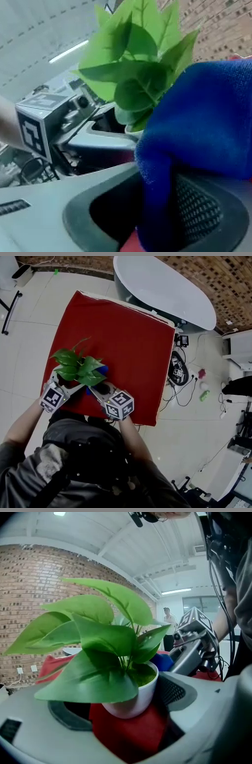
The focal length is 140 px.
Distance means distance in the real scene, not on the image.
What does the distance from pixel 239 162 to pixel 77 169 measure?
0.17m

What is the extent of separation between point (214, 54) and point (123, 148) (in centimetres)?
177.2

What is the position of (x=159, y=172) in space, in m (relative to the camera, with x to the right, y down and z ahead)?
(0.022, 0.031, 0.092)

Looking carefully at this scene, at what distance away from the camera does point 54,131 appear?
0.18m

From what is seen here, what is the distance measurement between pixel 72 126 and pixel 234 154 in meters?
0.18

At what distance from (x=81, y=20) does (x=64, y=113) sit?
4.26 metres

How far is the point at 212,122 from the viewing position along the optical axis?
79 mm

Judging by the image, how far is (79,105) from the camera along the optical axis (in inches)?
8.43

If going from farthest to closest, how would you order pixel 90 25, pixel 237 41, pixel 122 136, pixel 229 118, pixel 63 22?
pixel 90 25, pixel 63 22, pixel 237 41, pixel 122 136, pixel 229 118

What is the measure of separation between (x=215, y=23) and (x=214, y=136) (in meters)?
1.63

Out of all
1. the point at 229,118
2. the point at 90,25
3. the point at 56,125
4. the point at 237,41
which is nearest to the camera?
the point at 229,118

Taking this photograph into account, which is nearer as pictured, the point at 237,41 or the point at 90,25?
the point at 237,41

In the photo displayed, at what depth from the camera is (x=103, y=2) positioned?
268.7 cm

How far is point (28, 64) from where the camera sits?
3843 mm

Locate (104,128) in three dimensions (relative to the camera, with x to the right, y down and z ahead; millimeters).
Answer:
(-31, 4, 209)

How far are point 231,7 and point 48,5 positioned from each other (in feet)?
10.67

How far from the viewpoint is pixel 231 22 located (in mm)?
837

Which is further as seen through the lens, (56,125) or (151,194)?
(56,125)

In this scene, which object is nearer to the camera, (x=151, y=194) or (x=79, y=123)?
(x=151, y=194)

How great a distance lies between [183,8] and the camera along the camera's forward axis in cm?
118.8

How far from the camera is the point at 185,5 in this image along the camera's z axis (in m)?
1.12

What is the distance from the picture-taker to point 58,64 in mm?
4520

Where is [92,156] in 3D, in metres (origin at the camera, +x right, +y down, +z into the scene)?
(-0.037, 0.033, 0.156)
